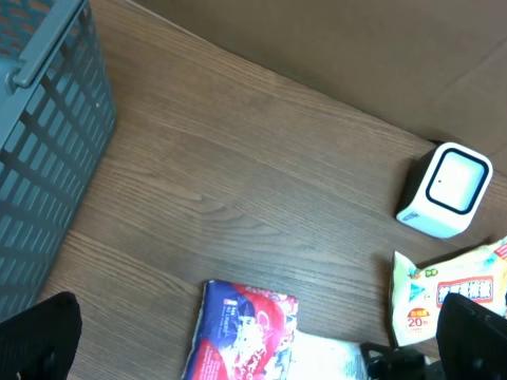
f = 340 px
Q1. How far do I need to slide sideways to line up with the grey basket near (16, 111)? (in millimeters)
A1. left: 174

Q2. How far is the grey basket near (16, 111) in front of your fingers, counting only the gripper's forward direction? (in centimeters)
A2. 18

